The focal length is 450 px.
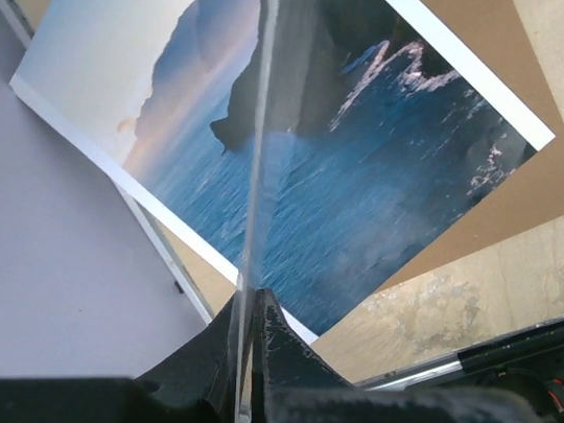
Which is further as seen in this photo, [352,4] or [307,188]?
[307,188]

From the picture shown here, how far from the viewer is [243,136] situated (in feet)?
1.34

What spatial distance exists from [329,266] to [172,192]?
169mm

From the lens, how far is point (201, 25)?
0.38 m

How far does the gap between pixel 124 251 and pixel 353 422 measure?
0.48m

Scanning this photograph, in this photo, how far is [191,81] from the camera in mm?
398

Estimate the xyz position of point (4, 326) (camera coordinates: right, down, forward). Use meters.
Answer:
(-0.207, 0.086, 0.330)

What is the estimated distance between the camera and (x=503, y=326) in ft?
1.41

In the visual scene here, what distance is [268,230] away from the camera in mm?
433

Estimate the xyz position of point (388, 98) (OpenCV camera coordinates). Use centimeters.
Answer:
(8.8, -9.3, 37.5)

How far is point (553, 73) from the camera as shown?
0.35 m

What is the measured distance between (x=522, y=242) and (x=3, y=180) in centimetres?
45.8

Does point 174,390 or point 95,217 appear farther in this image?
point 95,217

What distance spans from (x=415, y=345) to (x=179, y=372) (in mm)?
417

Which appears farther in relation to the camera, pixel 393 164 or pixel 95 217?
pixel 95 217

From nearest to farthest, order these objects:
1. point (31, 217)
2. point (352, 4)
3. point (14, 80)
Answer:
1. point (352, 4)
2. point (31, 217)
3. point (14, 80)

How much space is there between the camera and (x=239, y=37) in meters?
0.38

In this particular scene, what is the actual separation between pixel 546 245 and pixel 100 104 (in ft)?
1.40

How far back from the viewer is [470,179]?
38.5 cm

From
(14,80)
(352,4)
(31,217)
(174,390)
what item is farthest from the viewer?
(14,80)

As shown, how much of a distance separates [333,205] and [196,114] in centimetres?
14.9

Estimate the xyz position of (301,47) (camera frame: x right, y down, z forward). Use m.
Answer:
(0.016, -0.136, 0.375)

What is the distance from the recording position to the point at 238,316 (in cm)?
11.3
